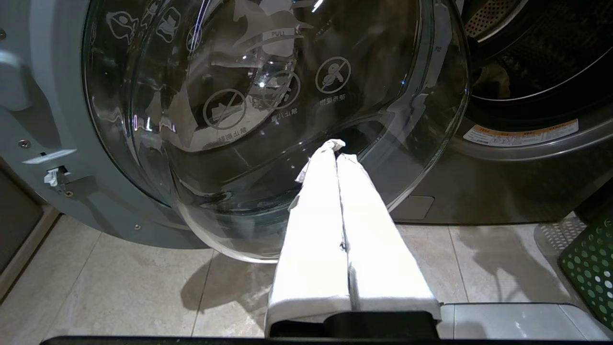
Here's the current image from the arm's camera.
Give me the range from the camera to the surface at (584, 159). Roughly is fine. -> 0.72 metres
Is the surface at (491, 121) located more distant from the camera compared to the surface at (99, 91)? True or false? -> true
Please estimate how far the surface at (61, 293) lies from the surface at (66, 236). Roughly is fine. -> 0.18 metres
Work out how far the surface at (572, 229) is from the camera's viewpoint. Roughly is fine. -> 0.92 metres
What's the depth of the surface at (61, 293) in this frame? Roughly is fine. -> 0.79 metres
